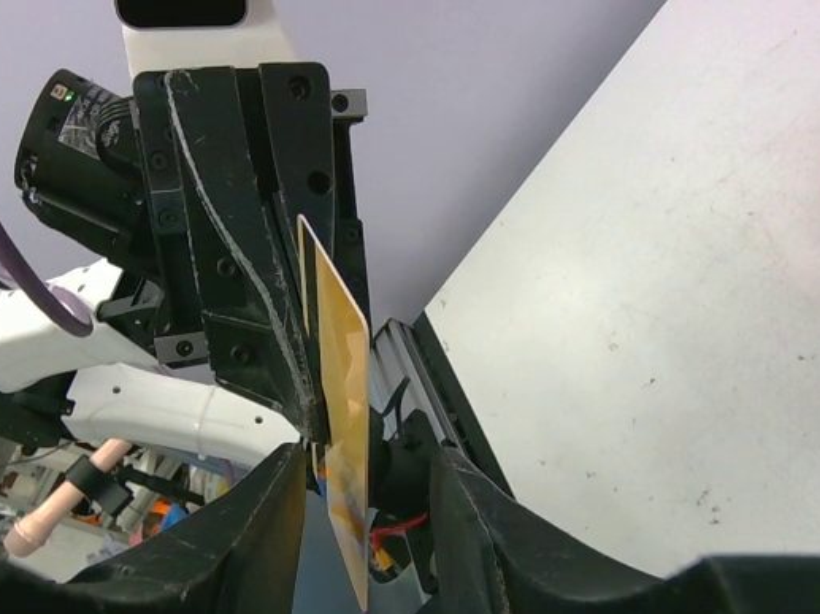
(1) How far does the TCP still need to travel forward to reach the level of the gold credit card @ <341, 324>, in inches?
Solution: About 0.6 inches, forward only.
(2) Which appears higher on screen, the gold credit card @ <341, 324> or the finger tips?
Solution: The gold credit card @ <341, 324> is higher in the photo.
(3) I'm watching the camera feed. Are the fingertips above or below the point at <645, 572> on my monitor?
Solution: The fingertips appear above the point at <645, 572> in the picture.
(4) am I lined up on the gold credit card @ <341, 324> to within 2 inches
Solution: yes
